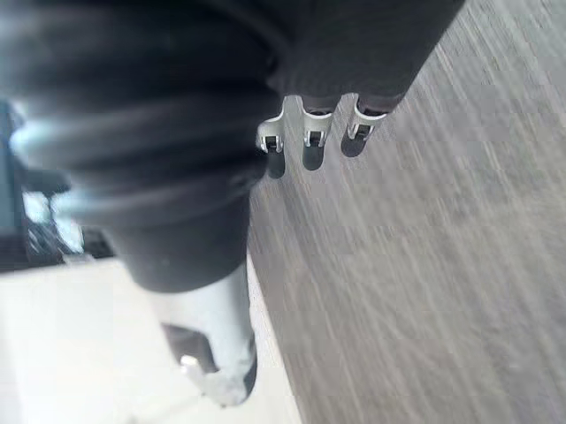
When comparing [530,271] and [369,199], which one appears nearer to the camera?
[530,271]

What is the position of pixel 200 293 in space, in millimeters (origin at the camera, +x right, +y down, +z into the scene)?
(-20, 19, 71)

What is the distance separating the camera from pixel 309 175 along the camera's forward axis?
0.72m

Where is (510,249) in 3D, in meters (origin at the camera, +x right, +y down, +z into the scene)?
(0.395, 0.046, 0.445)

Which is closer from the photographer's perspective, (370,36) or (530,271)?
(370,36)

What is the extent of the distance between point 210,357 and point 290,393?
845 millimetres

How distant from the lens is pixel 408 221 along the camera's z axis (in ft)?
1.82

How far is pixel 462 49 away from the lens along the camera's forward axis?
467 millimetres

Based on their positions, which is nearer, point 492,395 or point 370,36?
point 370,36

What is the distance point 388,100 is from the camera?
0.311 ft

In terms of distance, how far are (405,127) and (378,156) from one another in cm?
7.5

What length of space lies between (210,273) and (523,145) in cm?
56.2

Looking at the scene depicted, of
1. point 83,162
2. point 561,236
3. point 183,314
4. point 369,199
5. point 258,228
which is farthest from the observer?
point 258,228

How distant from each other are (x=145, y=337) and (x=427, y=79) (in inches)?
31.28

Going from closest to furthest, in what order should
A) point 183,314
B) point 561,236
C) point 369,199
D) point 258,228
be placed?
point 183,314 < point 561,236 < point 369,199 < point 258,228

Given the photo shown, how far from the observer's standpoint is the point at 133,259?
61mm

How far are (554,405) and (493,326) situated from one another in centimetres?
14.5

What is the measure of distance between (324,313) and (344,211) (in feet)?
0.93

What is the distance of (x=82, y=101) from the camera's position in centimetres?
4.6

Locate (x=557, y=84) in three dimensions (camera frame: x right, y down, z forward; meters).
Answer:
(0.424, -0.208, 0.387)

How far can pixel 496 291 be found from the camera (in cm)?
46.3

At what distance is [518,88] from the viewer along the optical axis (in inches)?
16.53

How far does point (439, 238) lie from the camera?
1.695 feet
